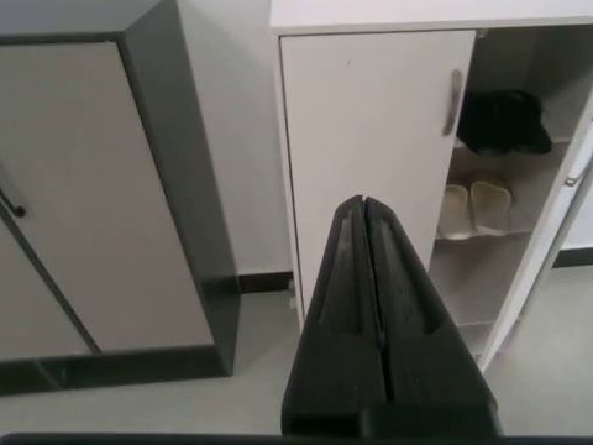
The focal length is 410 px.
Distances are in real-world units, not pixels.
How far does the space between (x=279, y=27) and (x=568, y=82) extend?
1.561 ft

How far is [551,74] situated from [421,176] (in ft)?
1.041

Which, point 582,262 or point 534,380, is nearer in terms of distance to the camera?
point 534,380

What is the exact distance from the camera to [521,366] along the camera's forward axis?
2.779 feet

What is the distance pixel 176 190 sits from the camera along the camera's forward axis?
2.035 ft

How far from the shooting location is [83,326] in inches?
30.23

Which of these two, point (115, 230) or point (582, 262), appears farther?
point (582, 262)

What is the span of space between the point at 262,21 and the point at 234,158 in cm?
27.2

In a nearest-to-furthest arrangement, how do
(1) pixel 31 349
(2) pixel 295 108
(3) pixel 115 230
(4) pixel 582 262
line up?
(2) pixel 295 108, (3) pixel 115 230, (1) pixel 31 349, (4) pixel 582 262

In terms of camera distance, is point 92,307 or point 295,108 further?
point 92,307

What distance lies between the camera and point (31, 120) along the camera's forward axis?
529 millimetres

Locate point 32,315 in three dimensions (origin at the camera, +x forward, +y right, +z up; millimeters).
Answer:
(745, -463, -165)

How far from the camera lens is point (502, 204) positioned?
0.754m

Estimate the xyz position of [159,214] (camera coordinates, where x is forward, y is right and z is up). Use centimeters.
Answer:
(61.9, -20.2, 1.2)

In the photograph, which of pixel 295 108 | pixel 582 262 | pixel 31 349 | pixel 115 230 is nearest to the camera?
pixel 295 108

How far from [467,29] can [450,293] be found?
567mm

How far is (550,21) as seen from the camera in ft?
1.458

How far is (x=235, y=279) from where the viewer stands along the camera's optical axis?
1013 millimetres

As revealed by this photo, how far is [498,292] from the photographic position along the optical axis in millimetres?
838

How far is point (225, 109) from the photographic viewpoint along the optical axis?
2.579 feet

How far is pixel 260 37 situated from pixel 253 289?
0.613 m

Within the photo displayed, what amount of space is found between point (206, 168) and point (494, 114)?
1.766 feet

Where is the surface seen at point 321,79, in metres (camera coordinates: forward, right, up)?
(0.491, 0.032, 0.174)
